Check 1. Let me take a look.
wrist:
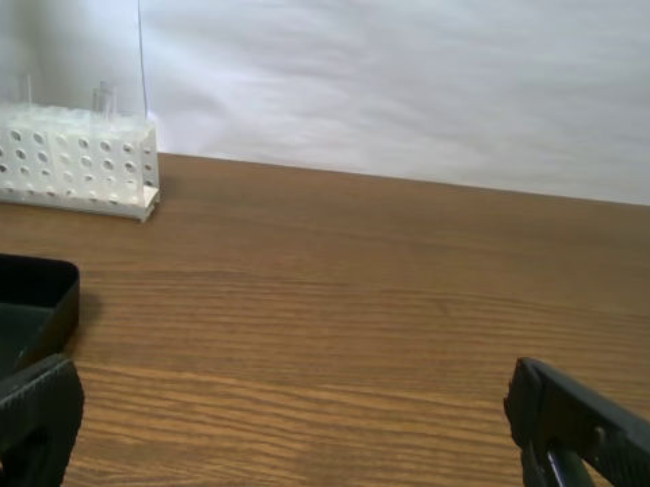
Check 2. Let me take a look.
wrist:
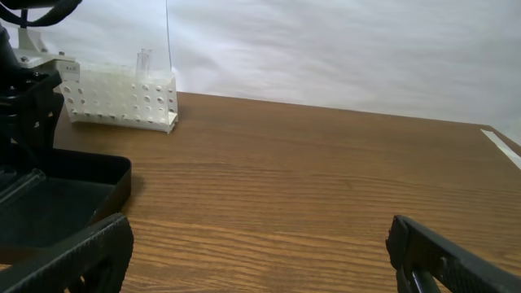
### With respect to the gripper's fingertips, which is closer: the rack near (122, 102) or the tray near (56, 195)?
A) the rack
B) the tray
B

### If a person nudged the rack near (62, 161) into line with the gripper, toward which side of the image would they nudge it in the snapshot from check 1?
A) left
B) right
B

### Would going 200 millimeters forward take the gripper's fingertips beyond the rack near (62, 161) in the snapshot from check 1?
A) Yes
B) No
B

